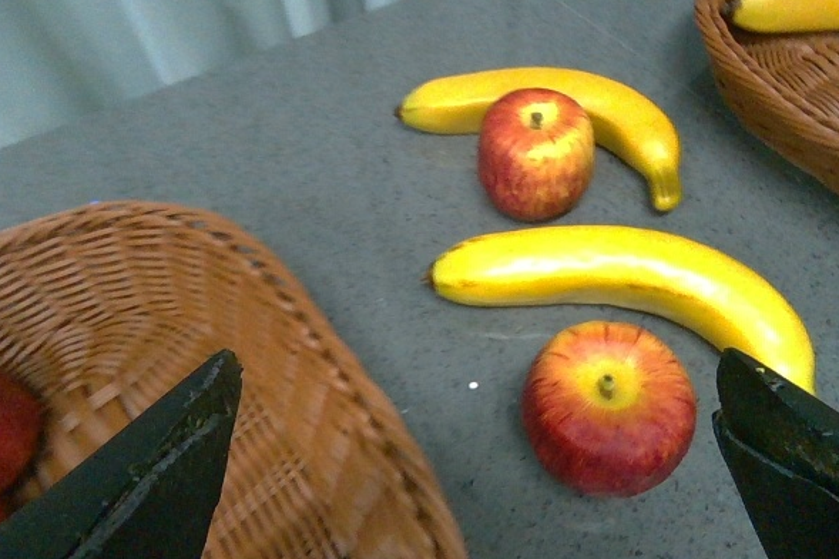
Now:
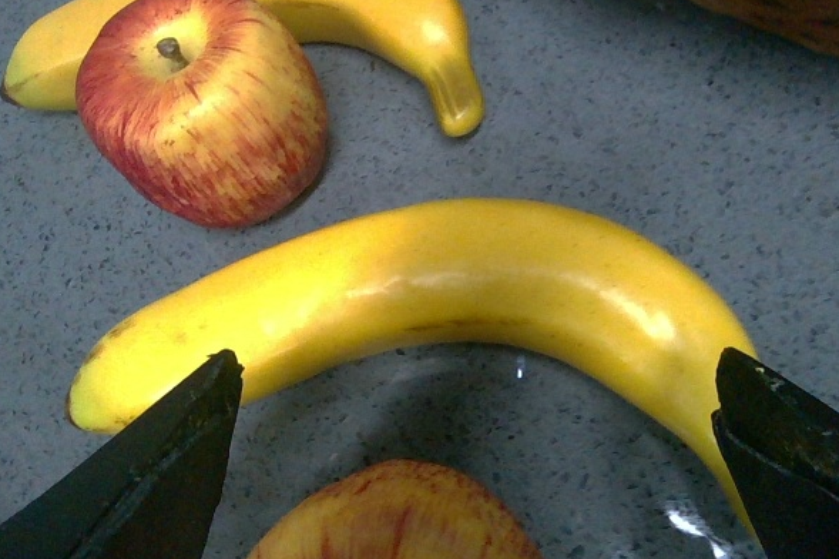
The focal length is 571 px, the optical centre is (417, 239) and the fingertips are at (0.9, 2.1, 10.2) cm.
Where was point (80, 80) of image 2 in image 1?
[488, 118]
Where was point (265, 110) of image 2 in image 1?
[579, 160]
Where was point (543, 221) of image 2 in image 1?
[713, 254]
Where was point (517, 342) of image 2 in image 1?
[677, 317]
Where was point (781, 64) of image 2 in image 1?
out of view
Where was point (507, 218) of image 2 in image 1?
[694, 246]
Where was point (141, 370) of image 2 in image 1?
[485, 260]
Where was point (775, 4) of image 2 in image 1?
out of view
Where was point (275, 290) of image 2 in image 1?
[562, 244]
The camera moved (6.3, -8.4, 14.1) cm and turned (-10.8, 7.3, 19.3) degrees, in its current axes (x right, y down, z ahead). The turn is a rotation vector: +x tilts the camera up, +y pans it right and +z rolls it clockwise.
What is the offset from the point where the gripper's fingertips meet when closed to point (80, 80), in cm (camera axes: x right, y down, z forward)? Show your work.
In image 1: (488, 118)
Lens distortion: small
Corrected for the turn = (488, 118) rotated by (10.8, -7.3, -19.3) degrees = (353, -4)
Disparity in x = 353 − 80 = 273 px
Pixels from centre = 353 − 417 = -64 px
Depth = (focal length × move right − pixels from centre × move ahead) / disparity = (571 × 6.3 − (-64) × 14.1) / 273 = (3597.3 − (-902.4)) / 273 = 4499.7 / 273 = 16.5 cm
Right of the camera ≈ -9.9 cm
Down from the camera ≈ -4.6 cm
From the fingertips = (right, down, depth) − fingertips = (-9.9, -4.6, 16.5) − (0.9, 2.1, 10.2) = (-10.8, -6.7, 6.3) cm
Between the fingers? no
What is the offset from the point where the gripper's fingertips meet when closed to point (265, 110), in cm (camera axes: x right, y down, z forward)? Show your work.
In image 1: (579, 160)
Lens distortion: small
Corrected for the turn = (579, 160) rotated by (10.8, -7.3, -19.3) degrees = (456, 12)
Disparity in x = 456 − 265 = 191 px
Pixels from centre = 456 − 417 = 39 px
Depth = (focal length × move right − pixels from centre × move ahead) / disparity = (571 × 6.3 − 39 × 14.1) / 191 = (3597.3 − 549.9) / 191 = 3047.4 / 191 = 16.0 cm
Right of the camera = (x − centre x) × depth / focal length = (265 − 417) × 16.0 / 571 = -4.3 cm
Down from the camera = (y − centre y) × depth / focal length = (110 − 239) × 16.0 / 571 = -3.6 cm
From the fingertips = (right, down, depth) − fingertips = (-4.3, -3.6, 16.0) − (0.9, 2.1, 10.2) = (-5.2, -5.7, 5.8) cm
Between the fingers? no
